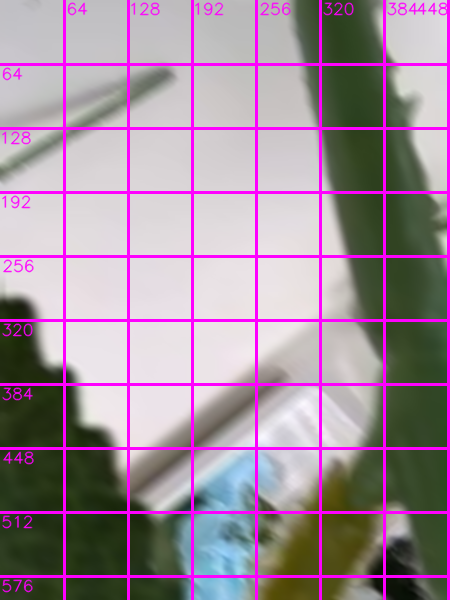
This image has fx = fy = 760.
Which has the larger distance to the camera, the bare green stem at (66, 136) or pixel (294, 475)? Pixel (294, 475).
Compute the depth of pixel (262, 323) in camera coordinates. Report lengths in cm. 59.9 cm.
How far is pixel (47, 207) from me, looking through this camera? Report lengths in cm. 41.3 cm.
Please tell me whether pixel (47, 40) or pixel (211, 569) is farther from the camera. Pixel (211, 569).
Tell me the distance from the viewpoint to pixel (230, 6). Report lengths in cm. 39.1 cm.
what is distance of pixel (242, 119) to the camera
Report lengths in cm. 44.5 cm.
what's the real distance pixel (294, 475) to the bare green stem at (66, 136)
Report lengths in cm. 51.8 cm.
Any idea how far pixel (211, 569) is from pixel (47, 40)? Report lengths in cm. 43.8 cm.
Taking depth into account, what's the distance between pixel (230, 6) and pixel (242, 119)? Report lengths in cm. 6.9 cm.
